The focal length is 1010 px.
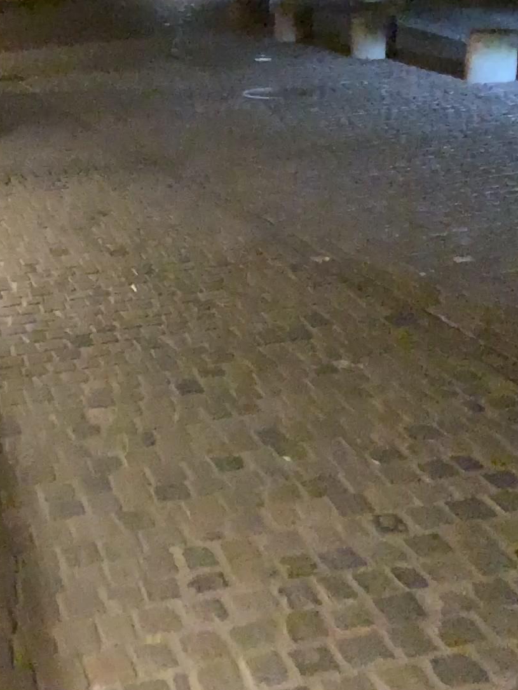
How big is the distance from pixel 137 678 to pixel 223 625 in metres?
0.24

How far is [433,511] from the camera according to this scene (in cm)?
258

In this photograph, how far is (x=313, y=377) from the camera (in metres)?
3.36

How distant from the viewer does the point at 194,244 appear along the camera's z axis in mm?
4751

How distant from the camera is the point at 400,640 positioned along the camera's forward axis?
6.88ft

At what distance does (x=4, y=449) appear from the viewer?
2847mm

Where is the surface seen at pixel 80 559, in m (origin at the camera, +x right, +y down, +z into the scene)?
(-0.42, 0.50, 2.35)

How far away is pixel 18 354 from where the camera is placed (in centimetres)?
350

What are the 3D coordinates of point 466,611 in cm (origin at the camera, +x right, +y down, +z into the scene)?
(44, 57, 220)

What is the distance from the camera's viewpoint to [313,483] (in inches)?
107

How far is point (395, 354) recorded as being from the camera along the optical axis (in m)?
3.56

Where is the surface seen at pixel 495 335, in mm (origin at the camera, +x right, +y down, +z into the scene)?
(850, -35, 3726)

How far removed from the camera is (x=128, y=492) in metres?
2.65
